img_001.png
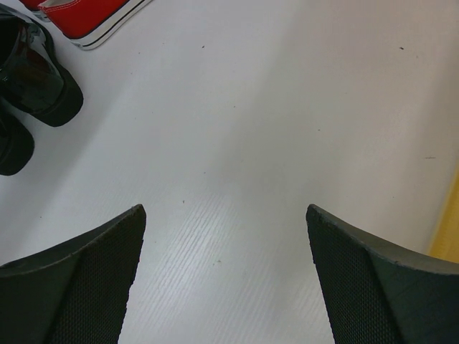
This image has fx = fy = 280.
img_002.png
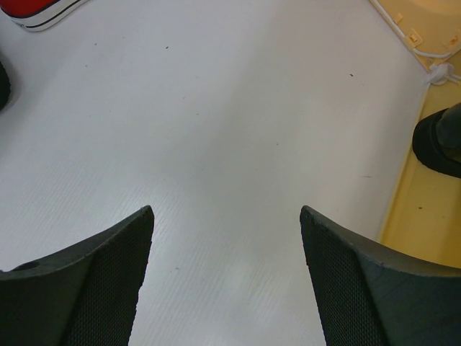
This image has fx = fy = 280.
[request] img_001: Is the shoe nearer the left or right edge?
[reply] Left.
